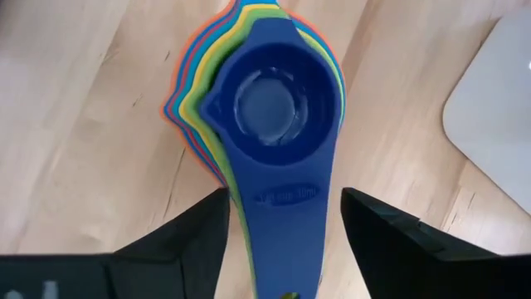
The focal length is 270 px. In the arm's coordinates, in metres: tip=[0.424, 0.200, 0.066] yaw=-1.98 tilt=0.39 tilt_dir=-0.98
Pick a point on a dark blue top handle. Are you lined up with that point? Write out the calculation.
Dark blue top handle: at (271, 105)
Where the gripper would land: (289, 196)
Error right in the image ~ -0.004 m
Error up in the image ~ 0.040 m
Image right, in the arm's axes = (cos(yaw), sin(yaw)) = (cos(-1.98), sin(-1.98)) = (-0.398, -0.917)
Image up, in the arm's axes = (-sin(yaw), cos(yaw)) = (0.917, -0.398)
Move = error right * image right + error up * image up = -0.004 * (-0.398, -0.917) + 0.040 * (0.917, -0.398) = (0.038, -0.012) m
Goal = tip + move = (0.424, 0.200) + (0.038, -0.012) = (0.462, 0.188) m
Distance to move = sqrt(0.038**2 + (-0.012)**2) = 0.040 m
Lined up (within 0.02 m)? 0.040 >= 0.02, so no
